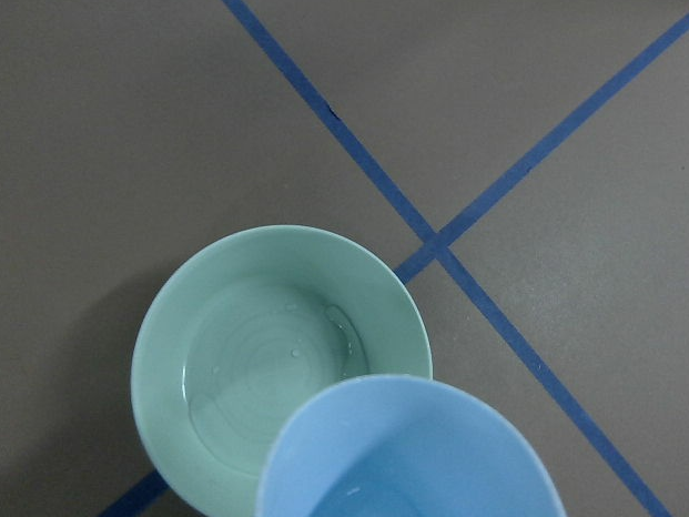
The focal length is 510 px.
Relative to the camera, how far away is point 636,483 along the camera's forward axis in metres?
0.281

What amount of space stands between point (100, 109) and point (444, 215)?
0.190m

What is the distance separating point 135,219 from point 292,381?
0.109 m

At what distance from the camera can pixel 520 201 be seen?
30.8 cm

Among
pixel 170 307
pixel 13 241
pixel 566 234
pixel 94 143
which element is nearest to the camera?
pixel 170 307

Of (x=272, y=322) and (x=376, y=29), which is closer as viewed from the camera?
(x=272, y=322)

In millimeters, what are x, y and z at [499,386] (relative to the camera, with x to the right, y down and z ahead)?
(83, 69, 275)

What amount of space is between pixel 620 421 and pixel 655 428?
0.92 inches

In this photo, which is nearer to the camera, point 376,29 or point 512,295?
point 512,295

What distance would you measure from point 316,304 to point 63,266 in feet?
0.388

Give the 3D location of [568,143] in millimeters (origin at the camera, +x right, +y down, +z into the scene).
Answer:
(144, -74, 328)

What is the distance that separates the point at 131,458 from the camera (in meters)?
0.223

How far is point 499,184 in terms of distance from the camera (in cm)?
30.7

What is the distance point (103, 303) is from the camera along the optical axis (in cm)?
23.6

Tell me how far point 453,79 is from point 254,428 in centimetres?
23.4

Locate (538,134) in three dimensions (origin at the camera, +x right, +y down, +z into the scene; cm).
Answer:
(12.3, -7.9, 32.4)

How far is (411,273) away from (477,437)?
5.26 inches

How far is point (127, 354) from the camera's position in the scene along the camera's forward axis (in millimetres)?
233

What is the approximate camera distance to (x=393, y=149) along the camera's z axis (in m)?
0.295

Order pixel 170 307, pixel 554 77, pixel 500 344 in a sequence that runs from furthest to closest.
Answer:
pixel 554 77
pixel 500 344
pixel 170 307

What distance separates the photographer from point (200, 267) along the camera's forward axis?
213 millimetres

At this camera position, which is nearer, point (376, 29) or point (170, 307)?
point (170, 307)

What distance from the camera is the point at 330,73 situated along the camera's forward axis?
29.7 centimetres
